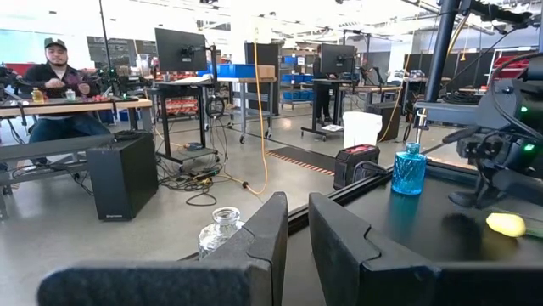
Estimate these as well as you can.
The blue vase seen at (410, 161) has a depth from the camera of 590 mm.
